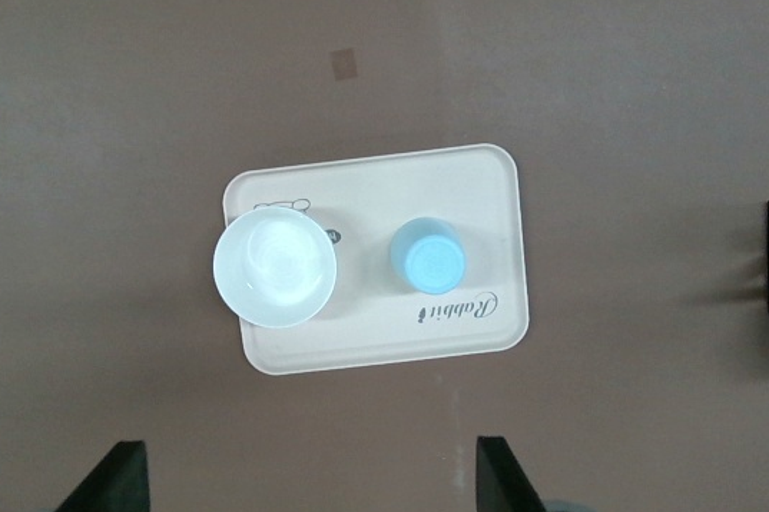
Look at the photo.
How should I move, left or right, to get my gripper in line with the white bowl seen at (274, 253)? Reply in plain English.
=> From what I can see, left.
Tell me how the hand must move, in its own frame, to be at the light blue cup. Reply in plain English.
=> The light blue cup is 79 millimetres right, 22 millimetres up and 342 millimetres forward.
What is the vertical displacement of the white bowl from the gripper axis in the gripper's own frame? Reply in plain English.
=> 11 millimetres up relative to the gripper axis.
How far ahead of the fingertips, along the gripper's axis, is the white bowl? Reply in plain English.
=> 411 millimetres ahead.
